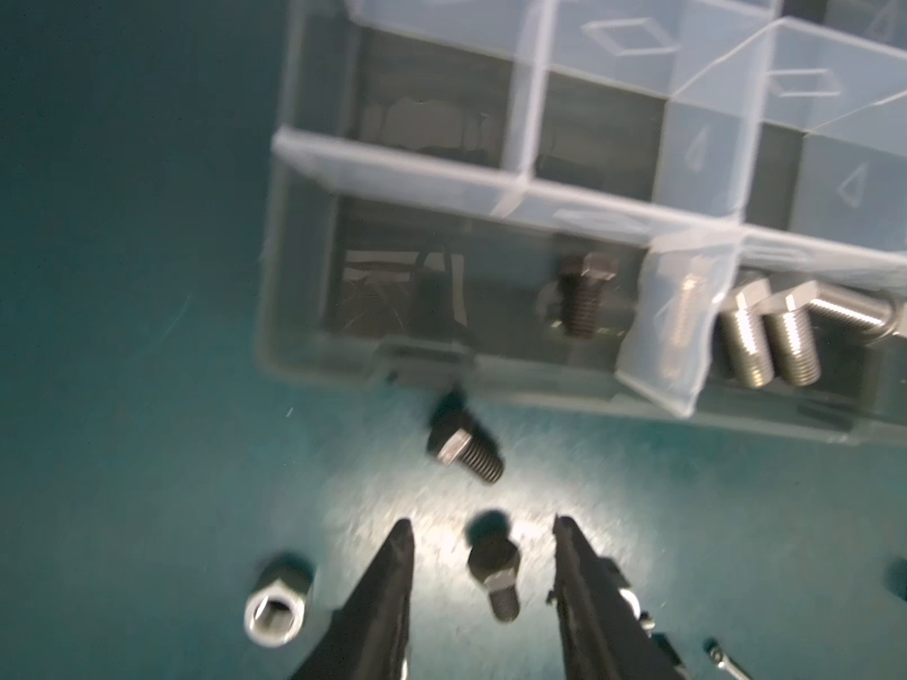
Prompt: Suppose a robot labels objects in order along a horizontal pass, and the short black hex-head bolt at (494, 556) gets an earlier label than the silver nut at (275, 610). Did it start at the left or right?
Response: Right.

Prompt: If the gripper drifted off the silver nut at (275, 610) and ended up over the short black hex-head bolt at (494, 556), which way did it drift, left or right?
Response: Right.

